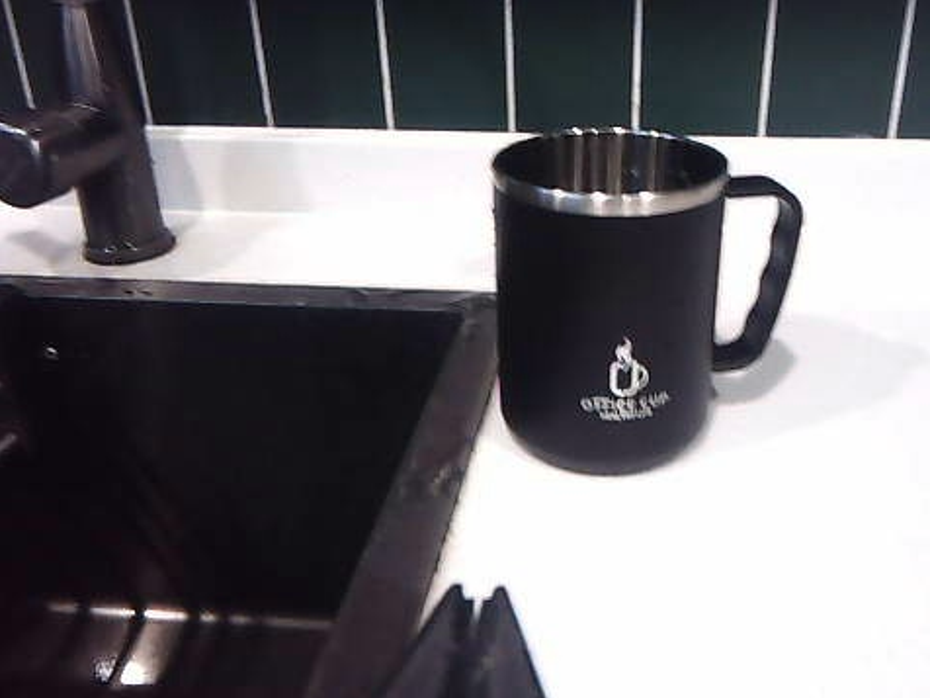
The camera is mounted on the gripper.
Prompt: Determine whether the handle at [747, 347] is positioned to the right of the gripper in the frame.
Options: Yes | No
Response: Yes

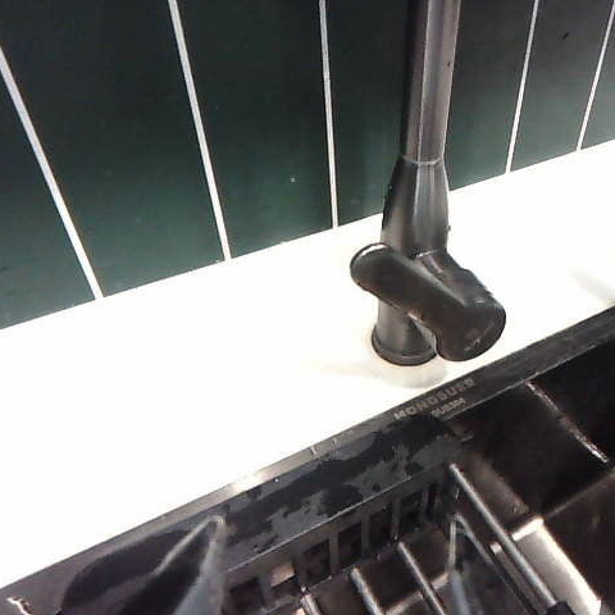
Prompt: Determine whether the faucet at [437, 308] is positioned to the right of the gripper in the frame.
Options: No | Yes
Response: Yes

